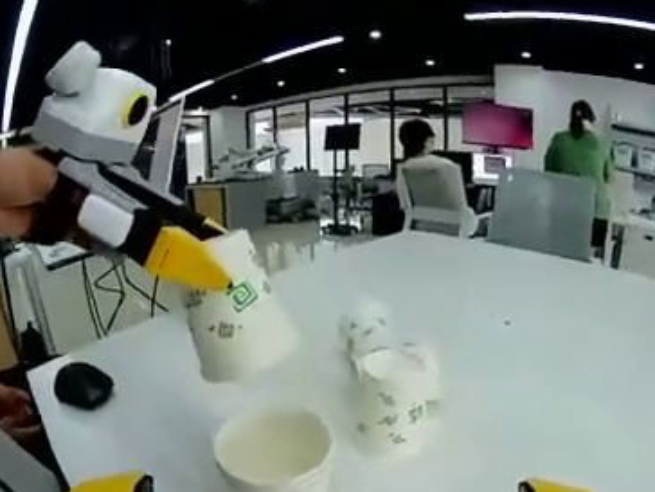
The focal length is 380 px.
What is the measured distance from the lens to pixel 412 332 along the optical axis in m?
0.555

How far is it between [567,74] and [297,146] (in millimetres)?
4093

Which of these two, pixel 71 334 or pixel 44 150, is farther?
pixel 71 334

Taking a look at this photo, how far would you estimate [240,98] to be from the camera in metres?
5.803

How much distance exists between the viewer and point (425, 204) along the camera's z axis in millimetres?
2431

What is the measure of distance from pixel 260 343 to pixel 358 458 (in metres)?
0.170

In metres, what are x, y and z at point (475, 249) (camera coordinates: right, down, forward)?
(0.444, 0.002, 1.082)

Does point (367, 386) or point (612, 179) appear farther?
point (612, 179)

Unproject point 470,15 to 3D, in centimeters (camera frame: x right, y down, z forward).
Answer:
(138.6, -236.0, 310.2)

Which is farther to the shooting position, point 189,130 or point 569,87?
point 189,130

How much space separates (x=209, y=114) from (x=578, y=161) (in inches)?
206.09

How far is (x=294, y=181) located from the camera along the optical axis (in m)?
5.443

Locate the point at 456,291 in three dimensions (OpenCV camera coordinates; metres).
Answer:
(0.259, 0.086, 0.731)

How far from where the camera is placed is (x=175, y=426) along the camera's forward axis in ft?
1.141

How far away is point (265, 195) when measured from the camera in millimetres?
5317

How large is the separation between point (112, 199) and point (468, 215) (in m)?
2.358

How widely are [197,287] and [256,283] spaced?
0.039 metres

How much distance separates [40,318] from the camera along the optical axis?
1.444 meters

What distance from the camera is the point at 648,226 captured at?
203.9cm

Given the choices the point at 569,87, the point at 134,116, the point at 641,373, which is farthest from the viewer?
the point at 569,87

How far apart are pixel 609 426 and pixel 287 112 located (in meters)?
5.881

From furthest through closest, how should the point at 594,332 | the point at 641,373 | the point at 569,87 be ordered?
the point at 569,87 → the point at 594,332 → the point at 641,373

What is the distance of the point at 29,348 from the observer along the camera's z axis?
5.102 ft
